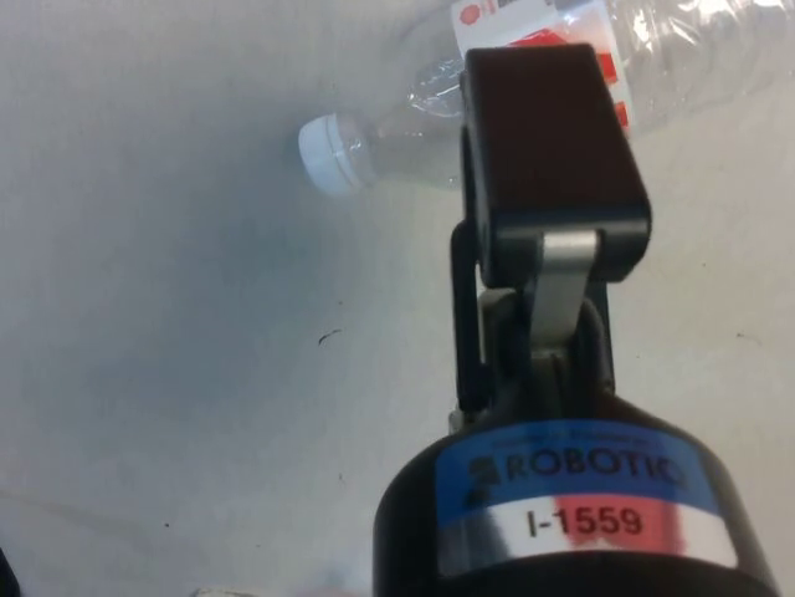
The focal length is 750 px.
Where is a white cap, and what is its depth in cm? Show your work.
Position in the image: (324, 152)
Edges: (313, 121), (342, 196)
Span in the image = sqrt((342 - 313)**2 + (196 - 121)**2) = 80 px
True span ~ 3.1 cm
Depth = focal length * true span / span in the image = 750 * 3.1 / 80 = 29.1 cm
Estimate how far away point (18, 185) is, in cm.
34.6
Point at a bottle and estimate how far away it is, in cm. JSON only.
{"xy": [675, 56], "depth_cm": 25.1}
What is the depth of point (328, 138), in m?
0.29
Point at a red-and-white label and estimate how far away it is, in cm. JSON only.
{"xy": [485, 24], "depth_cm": 26.0}
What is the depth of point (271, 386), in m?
0.44
